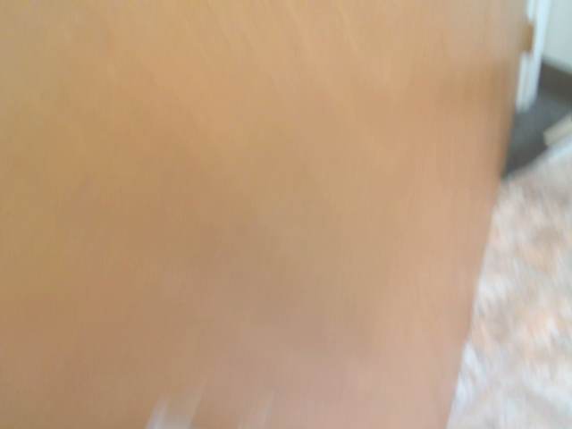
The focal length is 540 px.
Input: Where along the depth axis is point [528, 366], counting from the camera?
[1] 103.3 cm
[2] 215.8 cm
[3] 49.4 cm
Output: 1
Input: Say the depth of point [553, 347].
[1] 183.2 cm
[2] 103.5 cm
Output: 2
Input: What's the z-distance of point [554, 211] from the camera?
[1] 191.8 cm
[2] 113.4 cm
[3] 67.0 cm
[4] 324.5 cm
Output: 2
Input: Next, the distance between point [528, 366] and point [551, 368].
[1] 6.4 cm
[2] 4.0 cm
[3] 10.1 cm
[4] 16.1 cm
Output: 2
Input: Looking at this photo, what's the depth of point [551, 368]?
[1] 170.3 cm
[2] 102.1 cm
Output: 2
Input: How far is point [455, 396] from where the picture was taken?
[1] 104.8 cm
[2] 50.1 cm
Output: 1
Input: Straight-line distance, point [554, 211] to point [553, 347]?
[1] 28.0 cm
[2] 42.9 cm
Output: 1
